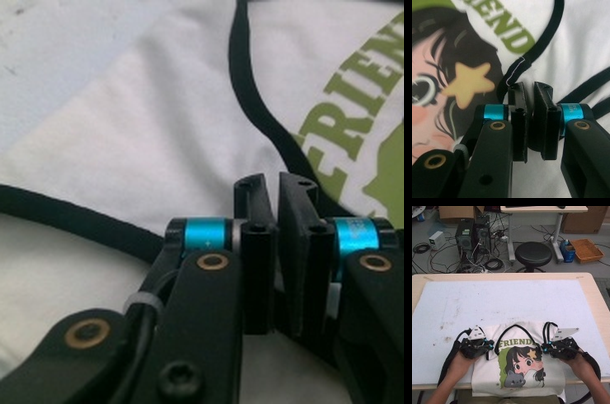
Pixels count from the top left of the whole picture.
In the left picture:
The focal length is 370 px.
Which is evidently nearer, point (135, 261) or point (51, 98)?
point (135, 261)

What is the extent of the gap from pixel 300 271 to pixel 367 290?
0.78 inches

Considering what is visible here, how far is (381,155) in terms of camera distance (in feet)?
0.428

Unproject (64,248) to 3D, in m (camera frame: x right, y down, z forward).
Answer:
(-0.043, 0.015, 0.120)

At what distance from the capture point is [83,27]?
176 millimetres

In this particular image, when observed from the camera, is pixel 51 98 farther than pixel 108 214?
Yes

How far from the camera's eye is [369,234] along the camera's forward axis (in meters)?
0.082

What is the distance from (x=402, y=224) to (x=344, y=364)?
0.205ft

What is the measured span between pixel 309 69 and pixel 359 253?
10.7cm

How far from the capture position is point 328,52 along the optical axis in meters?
0.160

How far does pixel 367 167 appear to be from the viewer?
0.128 m

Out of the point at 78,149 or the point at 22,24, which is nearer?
the point at 78,149

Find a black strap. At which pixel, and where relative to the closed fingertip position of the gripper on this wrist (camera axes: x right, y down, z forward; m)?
[34, 206], offset (-0.076, -0.006, 0.013)

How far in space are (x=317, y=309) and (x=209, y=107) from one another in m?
0.094

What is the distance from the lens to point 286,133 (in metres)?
0.138

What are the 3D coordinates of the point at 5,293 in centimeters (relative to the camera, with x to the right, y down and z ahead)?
(-5.7, 2.7, 11.3)

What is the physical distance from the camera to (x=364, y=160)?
0.426 ft

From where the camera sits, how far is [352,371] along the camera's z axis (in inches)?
2.80
